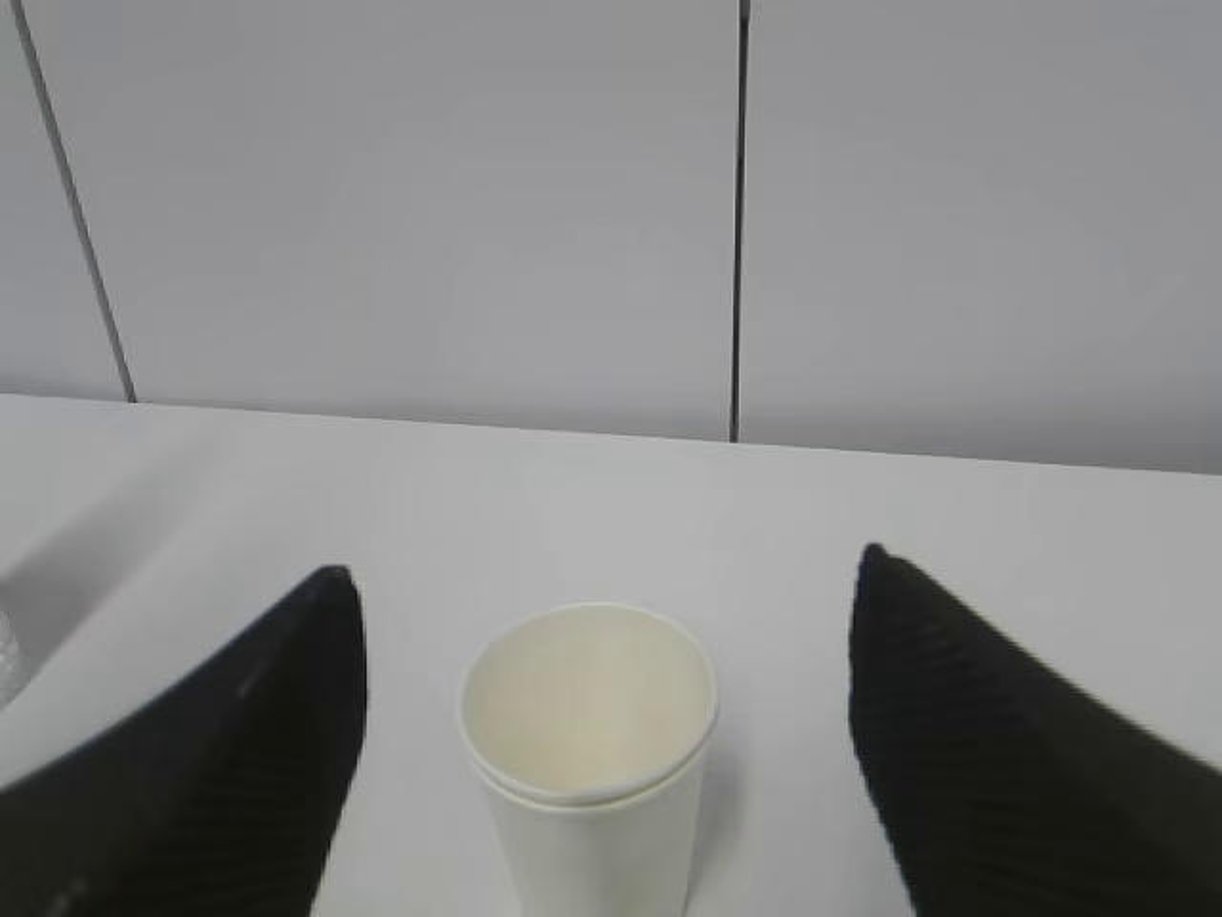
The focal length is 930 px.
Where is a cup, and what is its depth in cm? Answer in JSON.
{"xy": [587, 705], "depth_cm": 29.4}
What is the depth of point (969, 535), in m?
0.456
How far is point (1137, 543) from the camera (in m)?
0.445
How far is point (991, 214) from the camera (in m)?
0.480
